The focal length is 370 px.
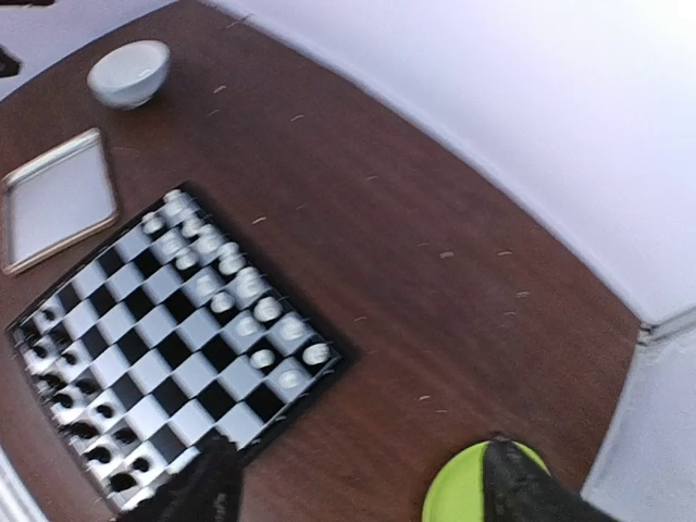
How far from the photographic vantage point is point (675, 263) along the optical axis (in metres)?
0.395

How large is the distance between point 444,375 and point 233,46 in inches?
24.37

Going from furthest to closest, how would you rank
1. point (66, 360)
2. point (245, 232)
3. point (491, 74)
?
point (491, 74), point (245, 232), point (66, 360)

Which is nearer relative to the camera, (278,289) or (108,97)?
(278,289)

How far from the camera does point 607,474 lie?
34.1cm

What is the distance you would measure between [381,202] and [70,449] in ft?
1.493

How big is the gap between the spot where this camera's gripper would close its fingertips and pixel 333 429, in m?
0.258

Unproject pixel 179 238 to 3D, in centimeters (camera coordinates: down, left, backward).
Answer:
(-2.1, 18.6, -36.6)

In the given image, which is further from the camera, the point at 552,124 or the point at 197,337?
the point at 552,124

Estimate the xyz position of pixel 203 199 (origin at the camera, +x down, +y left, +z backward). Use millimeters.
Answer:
(-70, 178, -412)

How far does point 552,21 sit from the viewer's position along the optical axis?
32.8cm

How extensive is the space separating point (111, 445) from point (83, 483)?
0.065 meters

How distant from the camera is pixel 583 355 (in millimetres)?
408

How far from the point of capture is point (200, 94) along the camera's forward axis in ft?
1.613

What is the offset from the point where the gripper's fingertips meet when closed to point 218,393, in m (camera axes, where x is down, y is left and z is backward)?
(0.068, 0.125, -0.215)

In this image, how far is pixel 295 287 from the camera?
38.4 cm

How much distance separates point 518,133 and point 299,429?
1.521 feet

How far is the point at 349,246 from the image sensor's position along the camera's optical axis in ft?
1.370

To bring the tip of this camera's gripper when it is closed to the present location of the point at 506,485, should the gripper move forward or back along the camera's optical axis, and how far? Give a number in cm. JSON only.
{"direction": "back", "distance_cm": 1.8}

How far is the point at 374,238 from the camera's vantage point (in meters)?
0.428

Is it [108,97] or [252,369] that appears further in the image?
[108,97]

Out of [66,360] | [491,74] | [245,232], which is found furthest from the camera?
[491,74]

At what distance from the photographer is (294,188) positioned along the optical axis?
1.446 ft

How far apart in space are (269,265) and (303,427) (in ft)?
0.565

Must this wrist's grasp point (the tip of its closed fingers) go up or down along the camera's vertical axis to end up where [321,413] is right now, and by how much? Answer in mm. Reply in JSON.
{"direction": "down", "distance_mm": 94}

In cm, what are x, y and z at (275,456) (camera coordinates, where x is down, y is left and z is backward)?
(18.4, 7.2, -30.5)

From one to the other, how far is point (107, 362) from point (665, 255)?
707 mm
